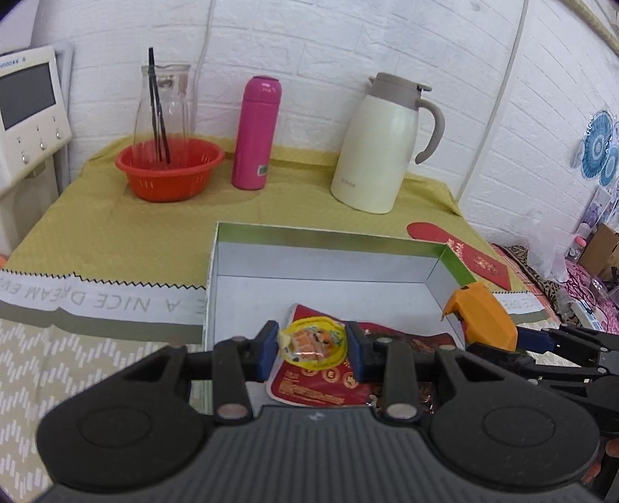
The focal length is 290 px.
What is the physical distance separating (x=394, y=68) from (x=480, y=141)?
1.003ft

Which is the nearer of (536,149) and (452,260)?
(452,260)

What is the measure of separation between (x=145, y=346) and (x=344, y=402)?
0.574 ft

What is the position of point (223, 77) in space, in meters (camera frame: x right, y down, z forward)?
(-0.174, -0.328, 0.430)

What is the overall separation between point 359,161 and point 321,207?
10.8 cm

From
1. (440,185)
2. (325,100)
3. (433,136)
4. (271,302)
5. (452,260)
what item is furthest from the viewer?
(440,185)

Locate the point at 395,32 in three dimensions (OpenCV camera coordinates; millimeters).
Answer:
(151, -442, 425)

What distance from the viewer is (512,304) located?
40.0cm

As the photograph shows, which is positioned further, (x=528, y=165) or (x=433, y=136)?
(x=528, y=165)

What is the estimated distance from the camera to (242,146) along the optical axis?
444 mm

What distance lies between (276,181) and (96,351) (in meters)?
0.433

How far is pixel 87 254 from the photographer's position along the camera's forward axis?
0.264 m

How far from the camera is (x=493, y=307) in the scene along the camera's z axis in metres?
0.200

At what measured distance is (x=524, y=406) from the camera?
0.050m

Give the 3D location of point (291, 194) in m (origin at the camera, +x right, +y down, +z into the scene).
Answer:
(-0.048, -0.112, 0.508)

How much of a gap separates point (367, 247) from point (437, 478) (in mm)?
286

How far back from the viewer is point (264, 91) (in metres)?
0.393

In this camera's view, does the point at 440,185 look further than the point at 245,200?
Yes

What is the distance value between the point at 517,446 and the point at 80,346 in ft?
0.958

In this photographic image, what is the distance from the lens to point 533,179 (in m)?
0.715

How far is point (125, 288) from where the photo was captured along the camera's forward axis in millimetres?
248

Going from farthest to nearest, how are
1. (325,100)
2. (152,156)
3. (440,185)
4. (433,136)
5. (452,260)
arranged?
(440,185) → (325,100) → (433,136) → (152,156) → (452,260)

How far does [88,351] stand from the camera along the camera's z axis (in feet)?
0.593
